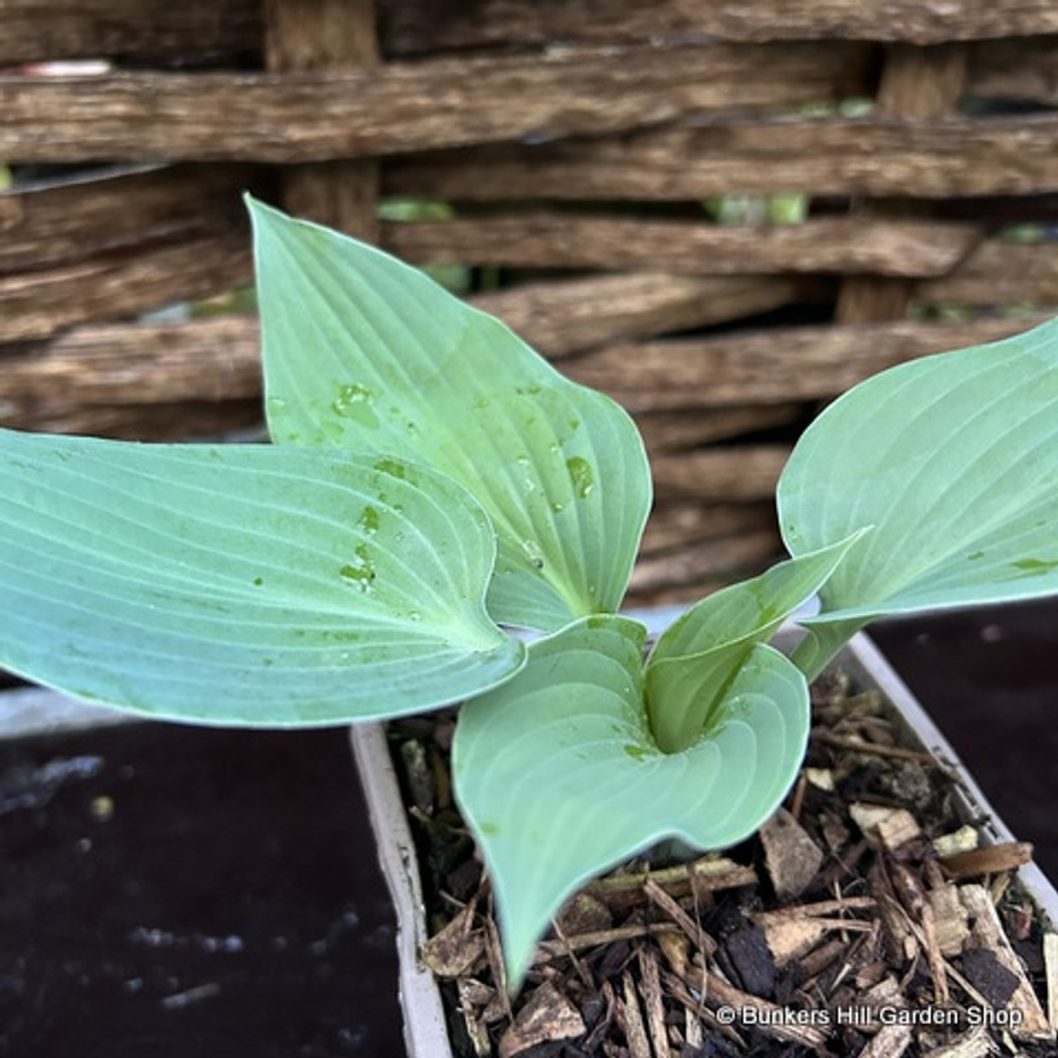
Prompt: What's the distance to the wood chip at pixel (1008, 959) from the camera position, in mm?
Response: Looking through the camera, the wood chip at pixel (1008, 959) is about 385 mm away.

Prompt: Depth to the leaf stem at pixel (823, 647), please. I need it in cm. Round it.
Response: Looking through the camera, the leaf stem at pixel (823, 647) is about 39 cm away.

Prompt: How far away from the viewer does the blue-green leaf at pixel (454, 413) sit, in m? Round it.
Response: Along the camera's viewing axis, the blue-green leaf at pixel (454, 413) is 0.40 m out.

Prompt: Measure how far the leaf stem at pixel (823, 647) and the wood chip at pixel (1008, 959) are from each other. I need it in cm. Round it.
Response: The leaf stem at pixel (823, 647) and the wood chip at pixel (1008, 959) sit about 7 cm from each other.

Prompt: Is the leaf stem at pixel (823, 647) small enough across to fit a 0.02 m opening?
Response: Yes

